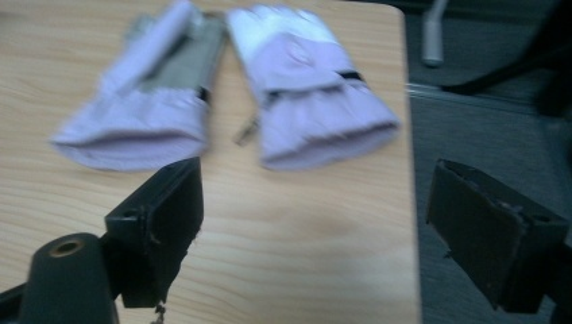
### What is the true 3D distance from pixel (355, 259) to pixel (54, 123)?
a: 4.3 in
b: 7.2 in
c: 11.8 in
c

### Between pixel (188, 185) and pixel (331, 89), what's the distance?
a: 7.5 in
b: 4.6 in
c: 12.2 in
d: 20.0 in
a

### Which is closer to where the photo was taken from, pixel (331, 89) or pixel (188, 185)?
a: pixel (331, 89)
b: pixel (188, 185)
b

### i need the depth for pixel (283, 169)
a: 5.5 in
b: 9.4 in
b

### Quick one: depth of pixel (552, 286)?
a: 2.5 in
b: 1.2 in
a

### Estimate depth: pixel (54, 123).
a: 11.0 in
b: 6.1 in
a

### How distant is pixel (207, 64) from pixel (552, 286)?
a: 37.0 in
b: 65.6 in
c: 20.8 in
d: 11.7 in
d

